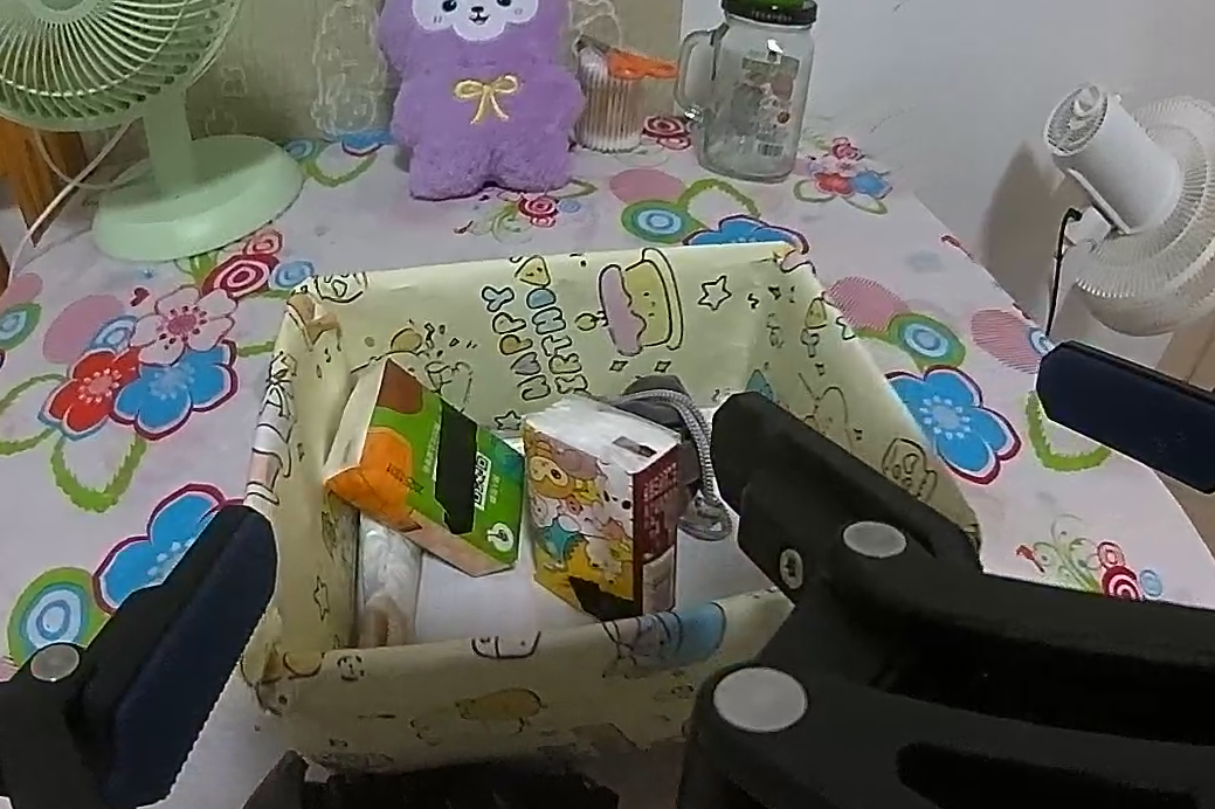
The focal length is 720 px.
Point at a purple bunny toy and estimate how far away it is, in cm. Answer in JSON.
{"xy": [482, 69], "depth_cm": 47.3}
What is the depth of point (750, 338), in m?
0.294
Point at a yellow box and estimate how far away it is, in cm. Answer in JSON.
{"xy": [524, 677], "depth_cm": 14.3}
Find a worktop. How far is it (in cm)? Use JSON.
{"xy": [102, 430], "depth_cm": 31.9}
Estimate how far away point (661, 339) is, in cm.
28.6
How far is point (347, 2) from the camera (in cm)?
54.0
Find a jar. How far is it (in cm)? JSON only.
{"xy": [758, 91], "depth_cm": 49.5}
